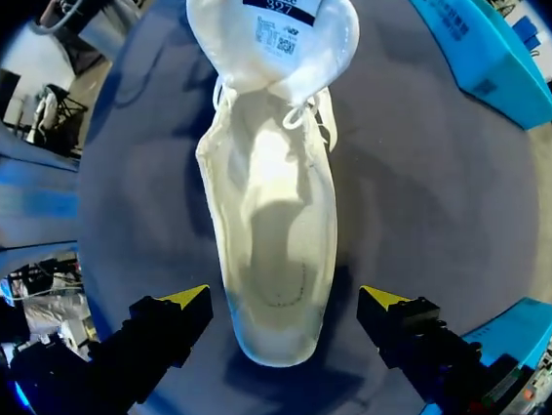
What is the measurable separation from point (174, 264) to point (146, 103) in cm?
22.3

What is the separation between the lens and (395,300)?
0.256 feet

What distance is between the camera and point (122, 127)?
8.79 inches

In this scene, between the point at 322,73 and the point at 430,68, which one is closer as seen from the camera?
the point at 322,73

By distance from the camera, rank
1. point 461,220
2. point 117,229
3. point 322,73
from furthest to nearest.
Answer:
point 117,229
point 461,220
point 322,73

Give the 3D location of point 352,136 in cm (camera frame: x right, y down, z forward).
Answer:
(8.2, -7.7, 20.1)

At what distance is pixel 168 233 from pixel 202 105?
15.5 cm

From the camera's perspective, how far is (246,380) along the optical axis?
7.80 inches

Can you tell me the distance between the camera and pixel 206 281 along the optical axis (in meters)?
0.205

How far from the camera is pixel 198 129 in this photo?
0.213 m

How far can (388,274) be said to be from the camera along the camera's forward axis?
0.192 metres

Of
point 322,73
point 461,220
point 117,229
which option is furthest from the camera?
point 117,229

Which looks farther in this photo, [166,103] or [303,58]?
[166,103]

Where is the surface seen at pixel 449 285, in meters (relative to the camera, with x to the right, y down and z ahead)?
(0.227, 0.101, 0.184)

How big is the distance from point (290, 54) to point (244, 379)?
1.088 feet

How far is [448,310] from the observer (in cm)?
18.2

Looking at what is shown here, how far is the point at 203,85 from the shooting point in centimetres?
21.6

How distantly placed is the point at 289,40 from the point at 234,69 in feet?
0.113

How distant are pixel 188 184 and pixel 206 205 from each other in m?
0.033

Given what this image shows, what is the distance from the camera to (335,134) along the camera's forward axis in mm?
201

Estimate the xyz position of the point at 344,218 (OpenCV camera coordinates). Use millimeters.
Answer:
(69, 11, 198)

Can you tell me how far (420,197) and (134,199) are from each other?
1.136ft
